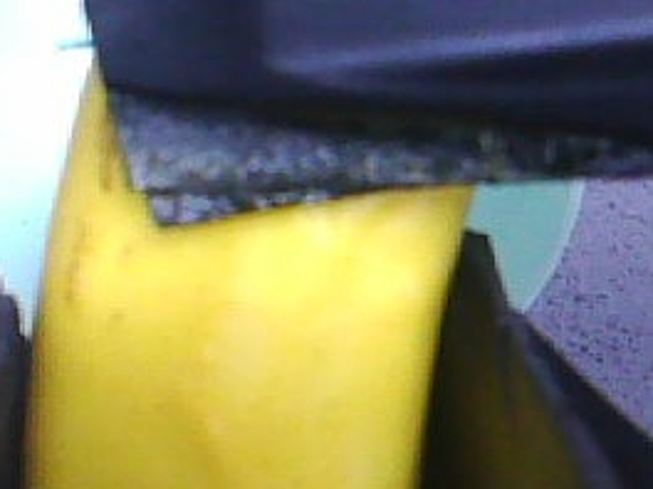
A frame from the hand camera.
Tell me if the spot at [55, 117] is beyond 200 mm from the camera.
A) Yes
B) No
A
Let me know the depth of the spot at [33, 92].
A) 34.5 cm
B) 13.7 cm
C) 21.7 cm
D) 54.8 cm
A
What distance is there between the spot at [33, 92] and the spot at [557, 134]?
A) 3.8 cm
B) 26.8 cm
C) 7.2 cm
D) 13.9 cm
B
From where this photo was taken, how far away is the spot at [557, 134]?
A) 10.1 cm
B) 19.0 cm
A
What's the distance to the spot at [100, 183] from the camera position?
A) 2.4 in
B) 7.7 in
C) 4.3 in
C
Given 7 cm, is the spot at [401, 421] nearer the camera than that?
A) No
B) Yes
A
